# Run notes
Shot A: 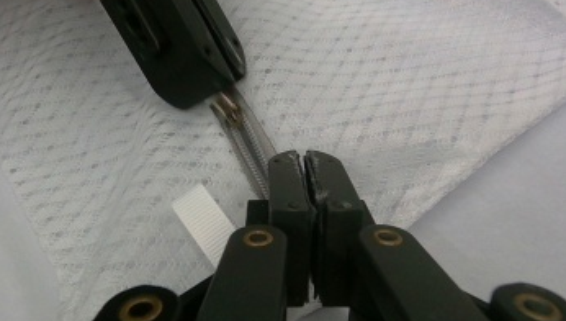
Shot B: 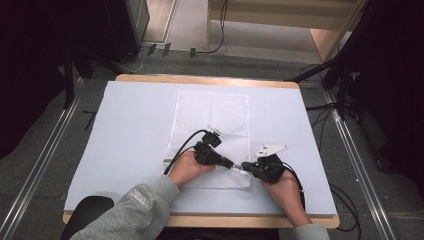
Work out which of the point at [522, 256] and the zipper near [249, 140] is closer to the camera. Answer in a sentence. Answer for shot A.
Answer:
Of the point at [522, 256] and the zipper near [249, 140], the shallower in depth is the point at [522, 256].
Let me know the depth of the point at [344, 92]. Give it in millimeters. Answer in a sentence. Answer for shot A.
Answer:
The point at [344, 92] appears at a camera distance of 133 mm.
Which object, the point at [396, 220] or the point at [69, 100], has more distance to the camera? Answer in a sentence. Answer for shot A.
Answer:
In terms of distance to the camera, between the point at [396, 220] and the point at [69, 100] the larger belongs to the point at [69, 100].
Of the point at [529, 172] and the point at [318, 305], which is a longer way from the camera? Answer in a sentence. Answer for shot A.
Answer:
Seen from the camera, of the point at [529, 172] and the point at [318, 305] the further one is the point at [529, 172].
